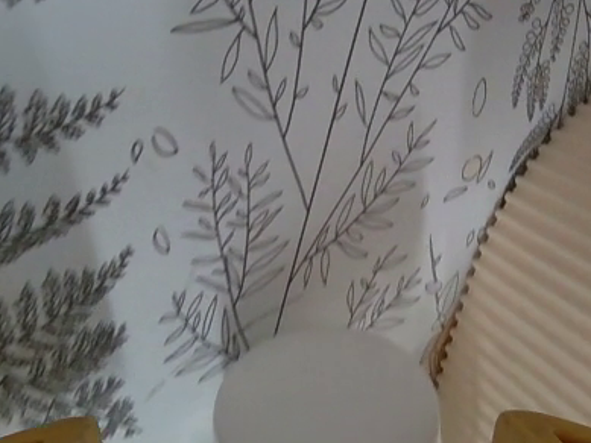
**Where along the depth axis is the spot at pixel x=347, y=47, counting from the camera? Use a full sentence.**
In camera coordinates, the spot at pixel x=347, y=47 has a depth of 10.0 cm.

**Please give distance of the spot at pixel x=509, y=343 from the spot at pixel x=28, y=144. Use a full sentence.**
The spot at pixel x=509, y=343 and the spot at pixel x=28, y=144 are 11.3 cm apart.

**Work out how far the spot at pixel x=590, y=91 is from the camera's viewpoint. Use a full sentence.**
The spot at pixel x=590, y=91 has a depth from the camera of 14.5 cm.

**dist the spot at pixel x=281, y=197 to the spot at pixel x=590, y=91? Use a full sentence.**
Measured point to point, the spot at pixel x=281, y=197 and the spot at pixel x=590, y=91 are 8.7 cm apart.

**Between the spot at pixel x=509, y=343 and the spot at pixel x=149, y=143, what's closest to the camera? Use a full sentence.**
Between the spot at pixel x=509, y=343 and the spot at pixel x=149, y=143, the one more in the foreground is the spot at pixel x=149, y=143.

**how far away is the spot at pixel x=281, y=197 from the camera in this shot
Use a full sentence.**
From the lens, the spot at pixel x=281, y=197 is about 10.7 cm away.

